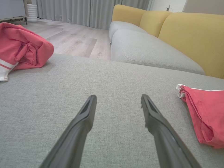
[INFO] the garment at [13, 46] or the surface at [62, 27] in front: the garment at [13, 46]
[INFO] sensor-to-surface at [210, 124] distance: 17.8 centimeters
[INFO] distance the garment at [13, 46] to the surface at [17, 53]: 1.7 centimeters
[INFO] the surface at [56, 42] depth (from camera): 171.0 centimeters
